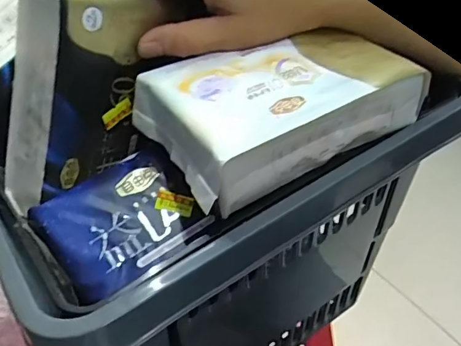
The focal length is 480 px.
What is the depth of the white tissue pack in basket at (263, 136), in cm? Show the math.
Edges: (192, 194), (430, 72)
True span: about 15.7 cm
Span in pixels = sqrt((430 - 192)^2 + (194 - 72)^2) = 267 px
Distance from the camera = focal length * true span / span in pixels = 480 * 15.7 / 267 = 28.2 cm
